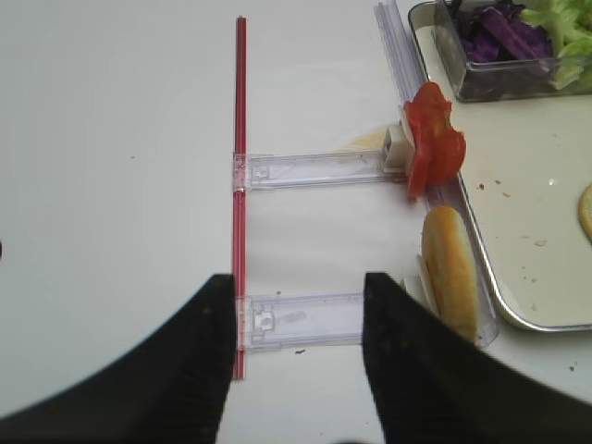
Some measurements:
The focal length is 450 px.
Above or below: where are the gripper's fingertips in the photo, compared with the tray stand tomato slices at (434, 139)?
below
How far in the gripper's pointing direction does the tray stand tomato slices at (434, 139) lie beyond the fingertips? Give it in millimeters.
about 255 millimeters
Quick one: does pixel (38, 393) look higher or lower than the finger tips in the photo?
lower
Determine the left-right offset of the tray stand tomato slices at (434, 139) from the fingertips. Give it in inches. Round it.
right: 4 inches
